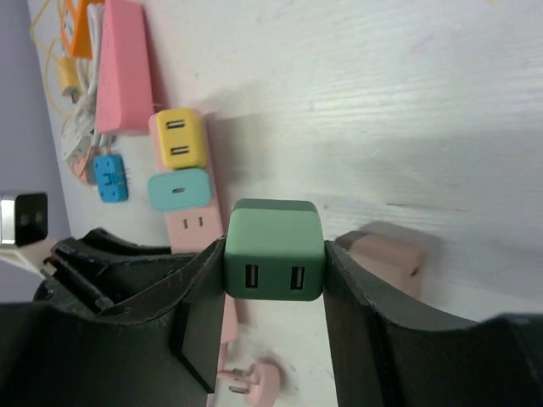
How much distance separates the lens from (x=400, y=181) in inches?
7.22

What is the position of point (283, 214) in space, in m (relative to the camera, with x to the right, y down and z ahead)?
(0.002, 0.002, 0.136)

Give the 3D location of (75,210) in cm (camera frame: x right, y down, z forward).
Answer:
(-39.2, 0.4, 63.8)

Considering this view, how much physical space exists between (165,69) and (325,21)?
0.191 metres

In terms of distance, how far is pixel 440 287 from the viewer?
178 mm

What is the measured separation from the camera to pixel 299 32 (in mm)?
211

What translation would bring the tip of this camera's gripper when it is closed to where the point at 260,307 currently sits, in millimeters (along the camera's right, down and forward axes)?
(-14, 67, 140)

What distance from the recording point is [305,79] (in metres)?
0.214

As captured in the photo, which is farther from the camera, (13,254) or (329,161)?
(13,254)

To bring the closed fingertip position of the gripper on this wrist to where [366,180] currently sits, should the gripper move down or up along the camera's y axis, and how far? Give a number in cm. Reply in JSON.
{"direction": "up", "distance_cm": 3.5}

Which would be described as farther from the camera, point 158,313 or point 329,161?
point 329,161

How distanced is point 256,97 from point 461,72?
13.8cm

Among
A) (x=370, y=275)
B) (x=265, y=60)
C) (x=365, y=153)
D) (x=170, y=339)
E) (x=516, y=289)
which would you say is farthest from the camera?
(x=265, y=60)

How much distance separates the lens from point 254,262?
0.402ft

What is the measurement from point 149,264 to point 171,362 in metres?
0.207

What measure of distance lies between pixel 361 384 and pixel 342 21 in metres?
0.186

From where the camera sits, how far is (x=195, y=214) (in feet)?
0.881

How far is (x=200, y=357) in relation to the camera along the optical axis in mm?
95

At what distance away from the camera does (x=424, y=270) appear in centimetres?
18.3

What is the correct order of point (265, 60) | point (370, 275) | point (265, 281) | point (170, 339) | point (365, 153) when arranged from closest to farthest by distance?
point (170, 339) < point (370, 275) < point (265, 281) < point (365, 153) < point (265, 60)

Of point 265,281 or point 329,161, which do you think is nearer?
point 265,281

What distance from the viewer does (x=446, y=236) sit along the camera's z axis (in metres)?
0.172

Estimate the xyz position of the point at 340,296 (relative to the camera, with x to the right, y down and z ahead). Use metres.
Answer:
(0.019, 0.027, 0.103)

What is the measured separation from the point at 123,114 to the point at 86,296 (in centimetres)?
15.8

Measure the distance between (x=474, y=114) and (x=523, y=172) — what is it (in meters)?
0.033

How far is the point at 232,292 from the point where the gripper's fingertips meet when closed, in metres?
0.030

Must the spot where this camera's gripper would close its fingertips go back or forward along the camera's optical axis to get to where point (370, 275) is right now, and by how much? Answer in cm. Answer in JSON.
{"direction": "back", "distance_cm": 4.9}
